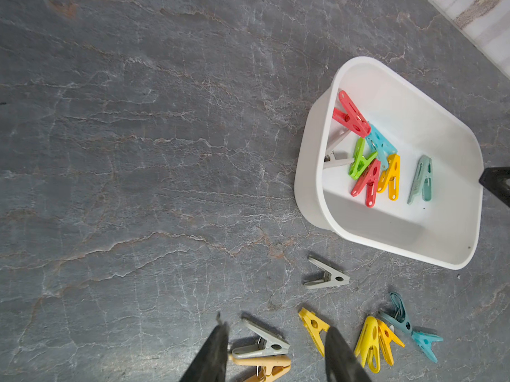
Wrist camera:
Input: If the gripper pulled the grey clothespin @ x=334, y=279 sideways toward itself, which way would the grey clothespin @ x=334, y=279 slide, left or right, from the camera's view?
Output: left
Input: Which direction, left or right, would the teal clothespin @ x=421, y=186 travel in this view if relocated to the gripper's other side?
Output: left
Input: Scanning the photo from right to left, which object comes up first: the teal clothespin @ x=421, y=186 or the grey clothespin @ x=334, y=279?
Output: the teal clothespin
